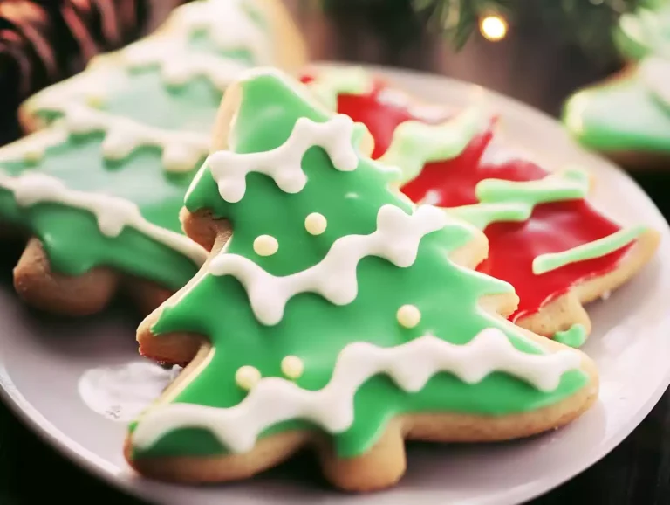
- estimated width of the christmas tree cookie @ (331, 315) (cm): 7.5
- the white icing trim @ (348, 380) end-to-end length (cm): 8.1
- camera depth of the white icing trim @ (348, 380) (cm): 21.8
